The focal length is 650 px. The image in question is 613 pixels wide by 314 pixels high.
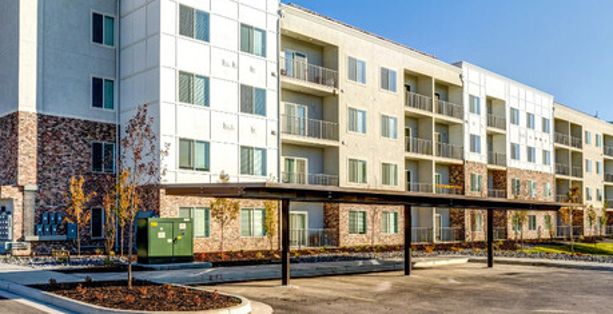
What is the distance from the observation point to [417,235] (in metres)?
45.8

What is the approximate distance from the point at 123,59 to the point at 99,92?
206cm

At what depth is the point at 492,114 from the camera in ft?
182

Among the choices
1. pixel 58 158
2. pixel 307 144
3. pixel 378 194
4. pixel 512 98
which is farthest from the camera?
pixel 512 98

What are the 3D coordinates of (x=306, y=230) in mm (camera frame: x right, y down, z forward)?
(-10, 4227, 37773)

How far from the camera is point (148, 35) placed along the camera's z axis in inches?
1193

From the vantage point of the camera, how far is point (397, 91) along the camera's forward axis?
43472 millimetres

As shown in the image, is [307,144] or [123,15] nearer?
[123,15]

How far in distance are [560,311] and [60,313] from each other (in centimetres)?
1098

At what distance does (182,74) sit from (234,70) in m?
3.31

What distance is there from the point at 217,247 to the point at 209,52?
9540 mm

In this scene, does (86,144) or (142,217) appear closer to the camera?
(142,217)

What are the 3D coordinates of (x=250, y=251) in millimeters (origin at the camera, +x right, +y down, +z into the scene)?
(-2813, 4738, 32718)

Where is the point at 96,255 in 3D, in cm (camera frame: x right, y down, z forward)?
(-908, 428, 2810)

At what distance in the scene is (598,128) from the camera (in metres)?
74.2

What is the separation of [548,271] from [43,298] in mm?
19237

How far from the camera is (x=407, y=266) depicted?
23.8 meters

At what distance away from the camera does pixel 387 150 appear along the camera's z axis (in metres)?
42.5

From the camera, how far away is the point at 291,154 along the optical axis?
37.5m

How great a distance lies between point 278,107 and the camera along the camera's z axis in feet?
116

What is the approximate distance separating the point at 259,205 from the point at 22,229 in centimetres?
1161

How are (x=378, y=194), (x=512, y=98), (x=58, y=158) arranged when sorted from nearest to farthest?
1. (x=378, y=194)
2. (x=58, y=158)
3. (x=512, y=98)
